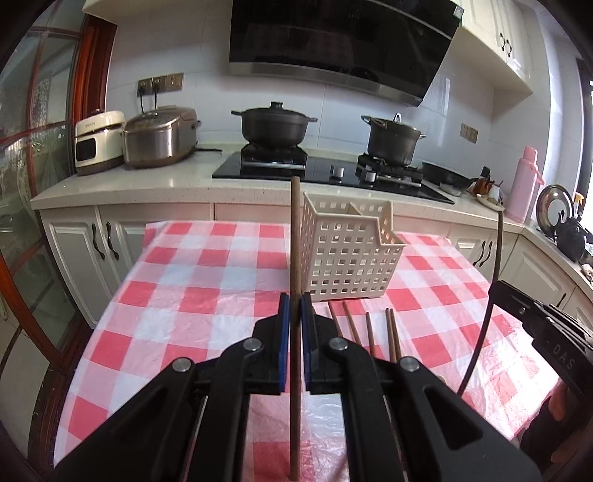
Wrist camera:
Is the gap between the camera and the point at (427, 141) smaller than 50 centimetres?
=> no
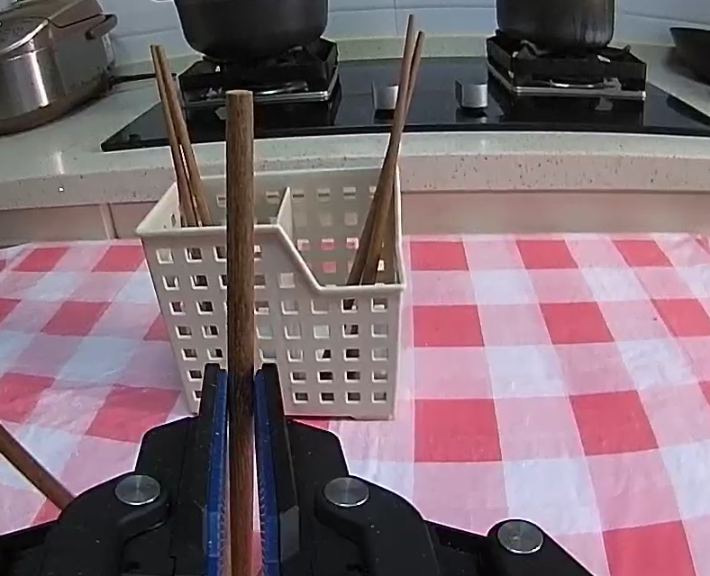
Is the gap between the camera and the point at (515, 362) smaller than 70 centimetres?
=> yes
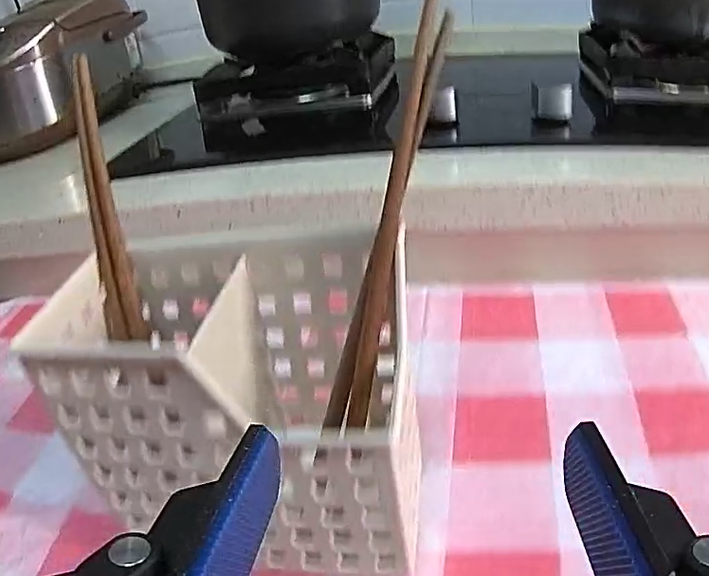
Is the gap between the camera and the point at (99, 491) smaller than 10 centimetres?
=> no
